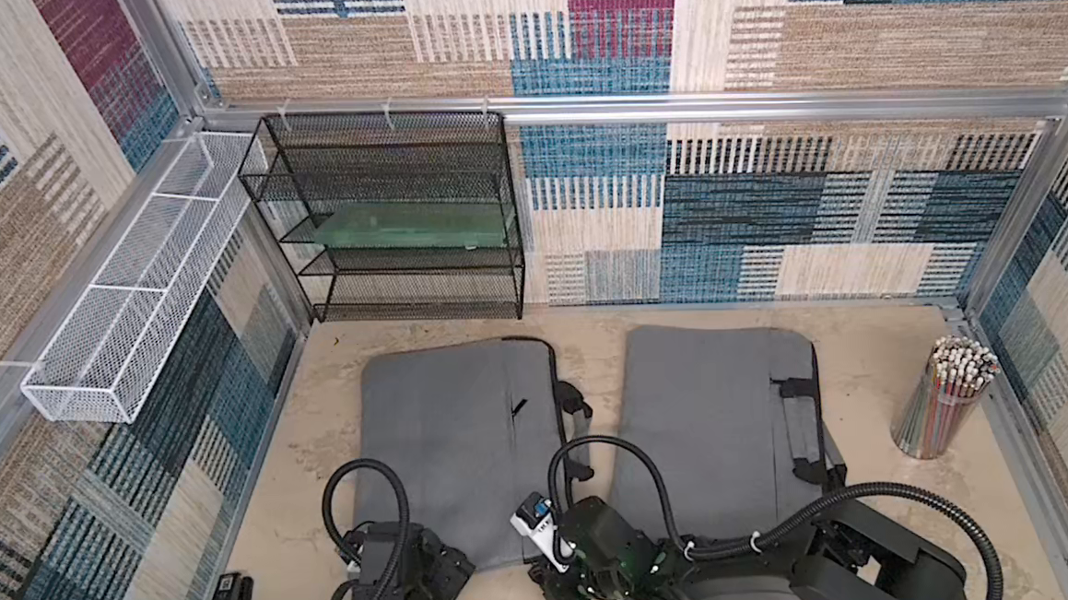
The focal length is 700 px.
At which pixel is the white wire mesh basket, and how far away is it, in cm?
(95, 363), 71.3 cm
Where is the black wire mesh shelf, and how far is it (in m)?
(383, 215), 0.996 m
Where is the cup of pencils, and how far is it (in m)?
(957, 370), 0.900 m
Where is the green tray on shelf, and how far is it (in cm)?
(416, 227), 95.1 cm
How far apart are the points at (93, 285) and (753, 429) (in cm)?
82.0
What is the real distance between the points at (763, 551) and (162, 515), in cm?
74.9
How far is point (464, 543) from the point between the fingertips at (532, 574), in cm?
10.1
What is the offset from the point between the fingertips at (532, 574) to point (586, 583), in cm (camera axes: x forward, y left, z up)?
-11.9, -7.6, 2.3
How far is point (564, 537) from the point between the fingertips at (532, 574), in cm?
20.6
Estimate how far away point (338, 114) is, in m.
0.945
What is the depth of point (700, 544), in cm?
68.6
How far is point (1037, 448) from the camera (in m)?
1.102
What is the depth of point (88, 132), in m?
0.765
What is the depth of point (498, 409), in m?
1.044
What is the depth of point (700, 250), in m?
1.192
